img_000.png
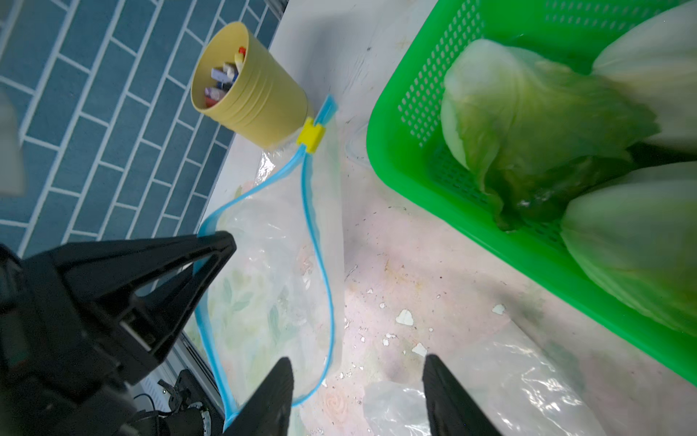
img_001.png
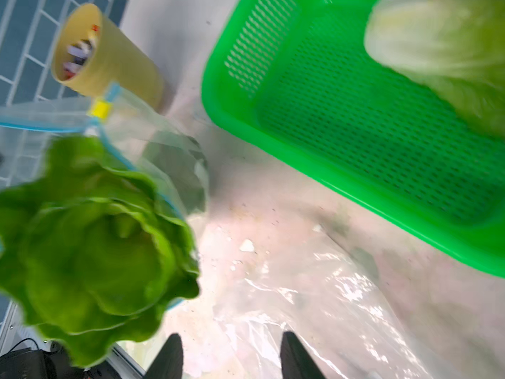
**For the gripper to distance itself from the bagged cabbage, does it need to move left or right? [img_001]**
Right.

